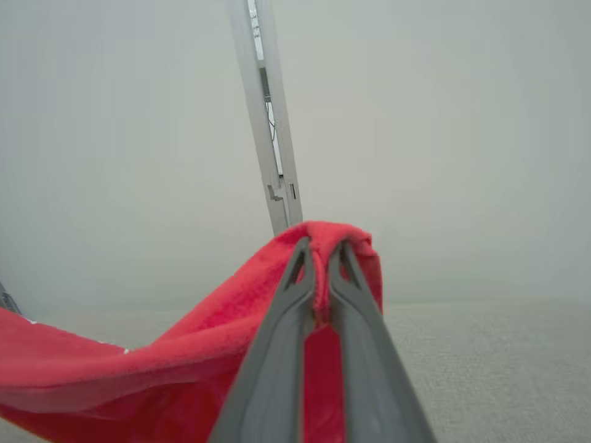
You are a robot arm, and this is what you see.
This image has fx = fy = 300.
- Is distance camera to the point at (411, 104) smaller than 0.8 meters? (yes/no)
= Yes
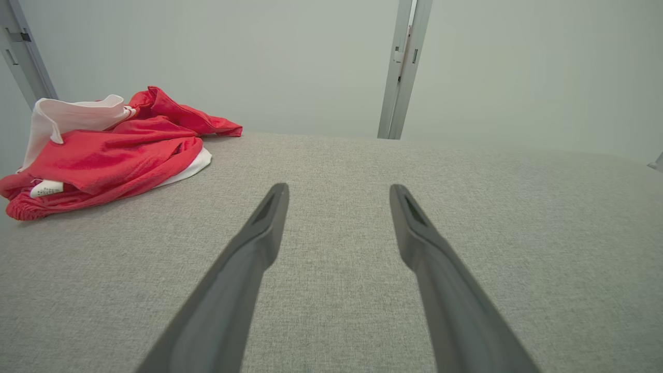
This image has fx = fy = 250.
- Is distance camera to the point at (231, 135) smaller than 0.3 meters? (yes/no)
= No
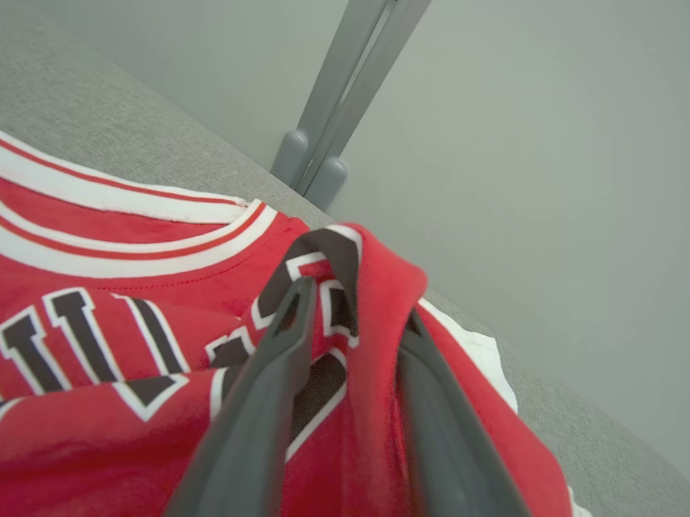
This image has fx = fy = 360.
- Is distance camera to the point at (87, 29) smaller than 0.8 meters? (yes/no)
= Yes
